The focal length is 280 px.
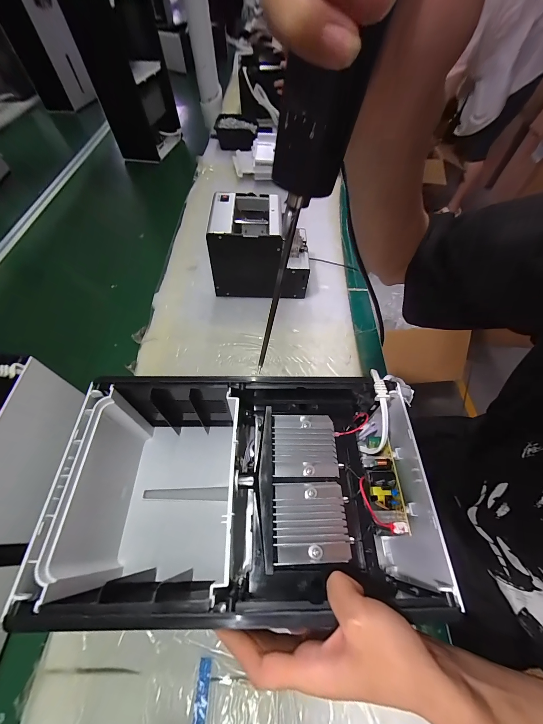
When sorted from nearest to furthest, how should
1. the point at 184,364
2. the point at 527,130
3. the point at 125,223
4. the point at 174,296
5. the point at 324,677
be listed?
the point at 324,677 → the point at 184,364 → the point at 174,296 → the point at 125,223 → the point at 527,130

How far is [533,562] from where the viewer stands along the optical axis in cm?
23.8

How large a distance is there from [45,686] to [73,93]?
1829 millimetres

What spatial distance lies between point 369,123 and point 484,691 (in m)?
0.373

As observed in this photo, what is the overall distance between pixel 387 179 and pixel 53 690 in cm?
55.5

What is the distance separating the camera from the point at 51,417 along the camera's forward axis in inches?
19.11

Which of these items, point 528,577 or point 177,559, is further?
point 177,559

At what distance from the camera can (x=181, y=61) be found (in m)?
1.437

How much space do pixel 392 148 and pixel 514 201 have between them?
0.153 meters

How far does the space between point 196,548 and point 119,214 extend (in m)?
1.198

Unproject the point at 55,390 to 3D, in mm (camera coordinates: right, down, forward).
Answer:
(-390, 52, 500)

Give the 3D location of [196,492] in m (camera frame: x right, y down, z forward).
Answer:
(-0.100, 0.174, 0.369)

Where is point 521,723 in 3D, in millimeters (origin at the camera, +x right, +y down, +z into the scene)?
(167, 241, 184)

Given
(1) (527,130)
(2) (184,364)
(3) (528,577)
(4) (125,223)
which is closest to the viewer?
(3) (528,577)

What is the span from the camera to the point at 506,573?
26.7cm

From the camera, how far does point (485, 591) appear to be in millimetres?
323

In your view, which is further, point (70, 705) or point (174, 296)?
point (174, 296)

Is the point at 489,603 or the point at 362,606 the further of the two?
the point at 489,603

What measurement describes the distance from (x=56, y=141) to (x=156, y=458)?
162.1 cm

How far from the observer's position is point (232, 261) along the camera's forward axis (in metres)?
0.488

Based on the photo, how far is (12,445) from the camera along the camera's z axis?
43.6 centimetres

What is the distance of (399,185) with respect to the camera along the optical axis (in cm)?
21.4

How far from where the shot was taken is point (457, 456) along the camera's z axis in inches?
14.48
